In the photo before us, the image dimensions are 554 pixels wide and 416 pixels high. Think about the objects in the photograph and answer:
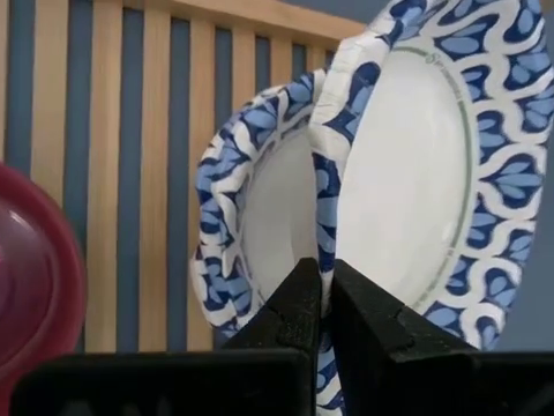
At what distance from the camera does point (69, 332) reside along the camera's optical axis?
15.9 centimetres

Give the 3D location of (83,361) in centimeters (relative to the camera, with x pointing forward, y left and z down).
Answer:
(3.5, 1.8, 1.4)

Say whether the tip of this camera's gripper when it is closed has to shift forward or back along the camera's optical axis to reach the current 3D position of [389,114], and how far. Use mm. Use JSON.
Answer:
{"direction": "forward", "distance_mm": 36}

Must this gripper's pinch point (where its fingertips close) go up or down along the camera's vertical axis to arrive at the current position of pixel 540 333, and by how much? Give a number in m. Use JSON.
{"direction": "down", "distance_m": 0.110}

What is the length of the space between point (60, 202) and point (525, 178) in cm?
23.7

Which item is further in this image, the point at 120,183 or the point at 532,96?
the point at 120,183

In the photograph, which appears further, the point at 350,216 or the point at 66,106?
the point at 66,106

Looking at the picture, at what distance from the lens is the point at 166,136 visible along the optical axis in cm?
23.5

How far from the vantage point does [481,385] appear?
0.04 meters

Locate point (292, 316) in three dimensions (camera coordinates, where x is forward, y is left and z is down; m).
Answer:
(0.070, -0.003, 0.020)

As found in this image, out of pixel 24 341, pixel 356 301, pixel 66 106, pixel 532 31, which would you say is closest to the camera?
pixel 356 301

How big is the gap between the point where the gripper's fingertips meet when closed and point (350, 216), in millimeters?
42

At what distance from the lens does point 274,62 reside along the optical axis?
0.27 metres

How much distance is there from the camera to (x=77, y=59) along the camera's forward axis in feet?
0.71

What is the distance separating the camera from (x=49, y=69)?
21.1cm

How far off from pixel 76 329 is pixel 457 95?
19.0 centimetres

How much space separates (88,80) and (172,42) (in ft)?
0.19

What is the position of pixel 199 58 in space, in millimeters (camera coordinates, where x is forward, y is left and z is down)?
(244, 50, -97)

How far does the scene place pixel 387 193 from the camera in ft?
0.50

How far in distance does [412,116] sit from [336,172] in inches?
3.14

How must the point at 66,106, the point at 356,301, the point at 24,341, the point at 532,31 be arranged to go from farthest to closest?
1. the point at 66,106
2. the point at 24,341
3. the point at 532,31
4. the point at 356,301

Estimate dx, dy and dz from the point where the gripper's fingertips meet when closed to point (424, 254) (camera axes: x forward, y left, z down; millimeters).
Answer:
(61, -54, 2)

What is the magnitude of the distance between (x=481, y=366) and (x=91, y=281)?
0.723 feet

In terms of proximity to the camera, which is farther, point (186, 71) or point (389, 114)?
point (186, 71)

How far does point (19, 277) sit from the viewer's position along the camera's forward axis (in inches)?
7.01

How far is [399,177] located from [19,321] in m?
0.19

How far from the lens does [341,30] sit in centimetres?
27.6
